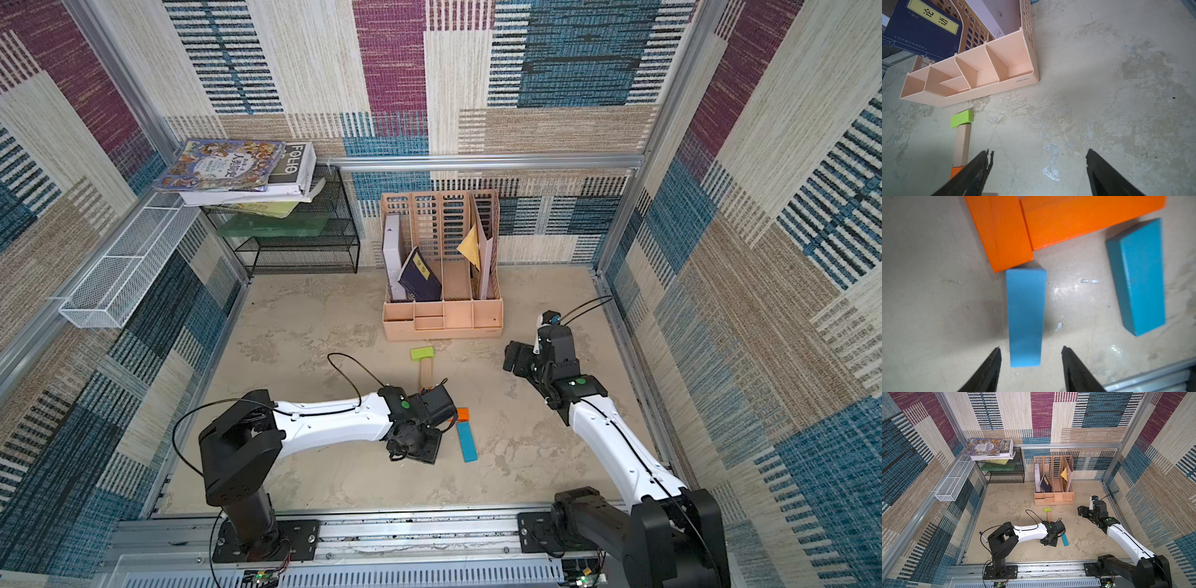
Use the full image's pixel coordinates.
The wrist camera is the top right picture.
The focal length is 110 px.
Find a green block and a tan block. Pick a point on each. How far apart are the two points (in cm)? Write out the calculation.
Green block: pixel (961, 118), depth ≈ 29.2 cm
Tan block: pixel (961, 145), depth ≈ 26.6 cm
Offset across the image ≈ 6.0 cm
Depth offset = 29.2 − 26.6 = 2.6 cm
Distance = √(offset across the image² + depth offset²) = √(6.0² + 2.6²) = 6.5 cm
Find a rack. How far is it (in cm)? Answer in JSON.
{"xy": [977, 88], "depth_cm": 26.3}
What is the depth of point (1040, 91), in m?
0.263
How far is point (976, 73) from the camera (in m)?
0.293
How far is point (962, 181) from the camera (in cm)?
6.5
